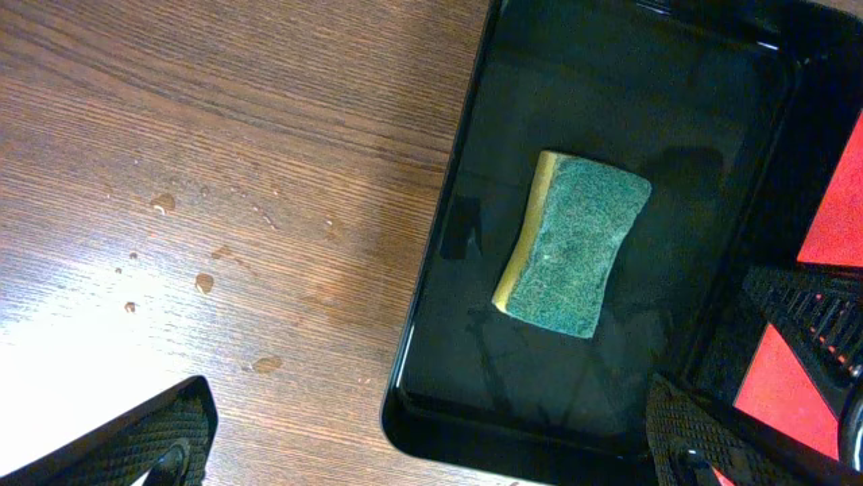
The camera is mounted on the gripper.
Operator: How far is the green sponge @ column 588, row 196 in front of your fingers, counting only the direction they point? Give it in millimeters.
Robot: About 145 millimetres.
Operator: what's the in-plane offset to the black tray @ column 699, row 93 from the tool tip's line
Give it in millimeters.
Robot: 152 millimetres to the right; 40 millimetres up.
Operator: does the gripper need to shift right to line up with the green sponge
Robot: Yep.
